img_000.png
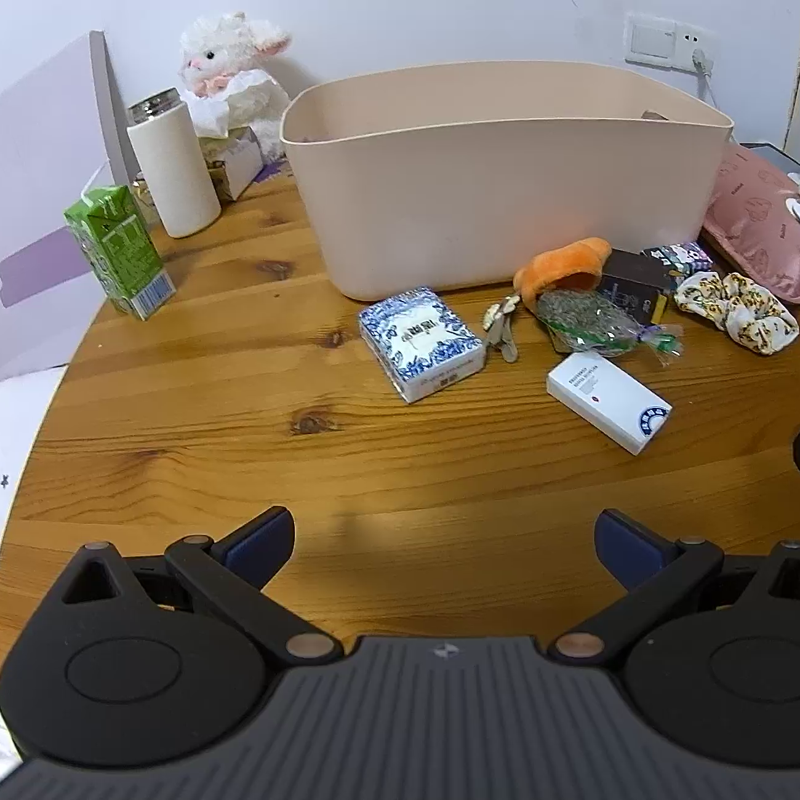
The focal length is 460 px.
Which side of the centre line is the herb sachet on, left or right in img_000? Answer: Right
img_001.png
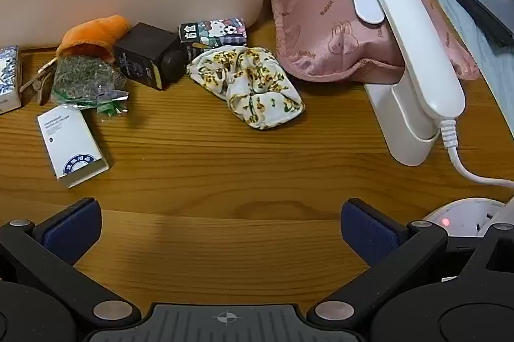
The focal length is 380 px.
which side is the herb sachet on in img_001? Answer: Left
